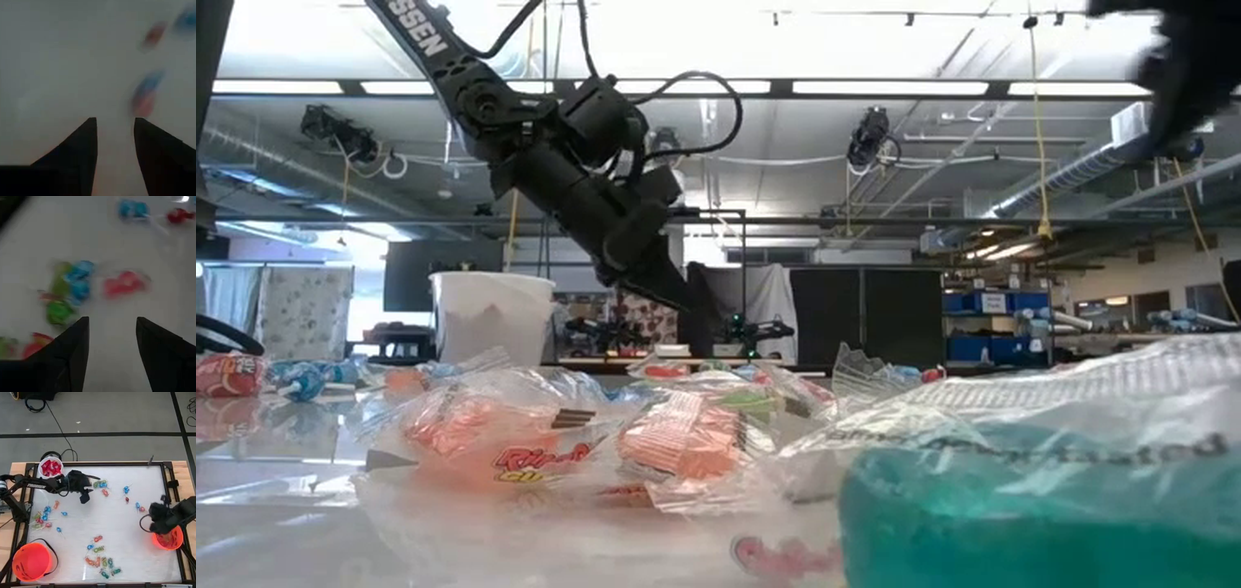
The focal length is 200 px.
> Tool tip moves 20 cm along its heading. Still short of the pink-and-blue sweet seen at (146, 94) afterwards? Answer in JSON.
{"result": false}
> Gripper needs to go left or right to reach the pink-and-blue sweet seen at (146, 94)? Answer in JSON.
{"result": "right"}
